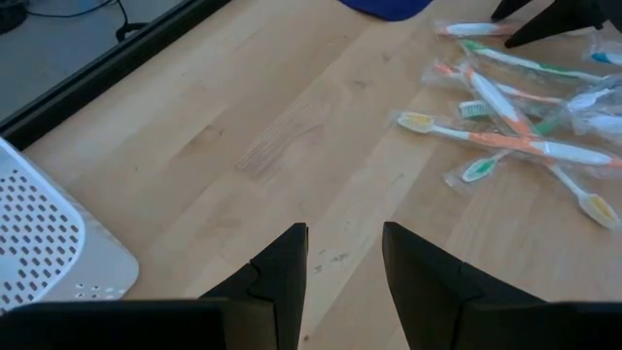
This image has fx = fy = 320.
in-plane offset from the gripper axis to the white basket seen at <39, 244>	left by 8.8 in, down by 3.0 in
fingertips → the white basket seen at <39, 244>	10.3 in
